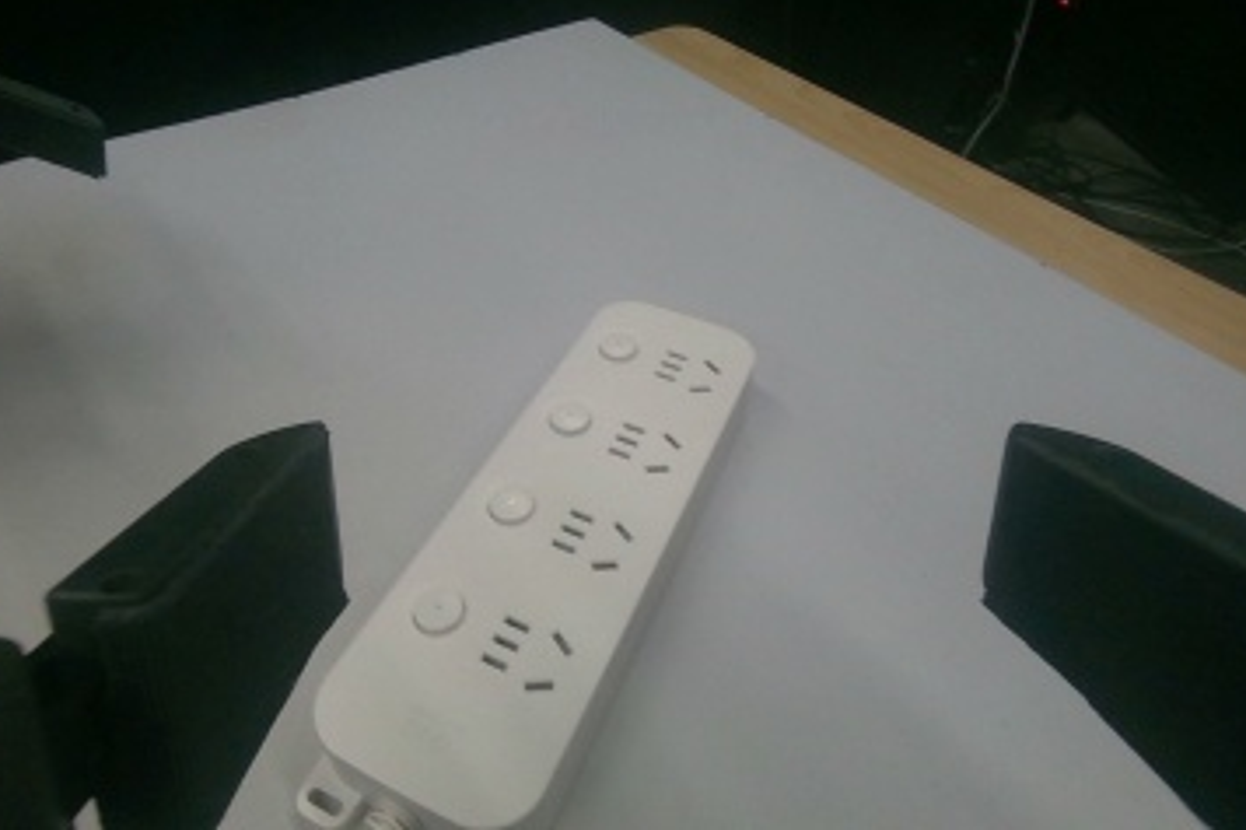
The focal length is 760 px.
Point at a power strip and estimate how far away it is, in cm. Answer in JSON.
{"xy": [470, 681], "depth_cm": 20.6}
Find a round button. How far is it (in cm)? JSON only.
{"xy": [439, 604], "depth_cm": 22.0}
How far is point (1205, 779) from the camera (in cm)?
6.8
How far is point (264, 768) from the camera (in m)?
0.218
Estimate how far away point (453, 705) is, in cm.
20.2
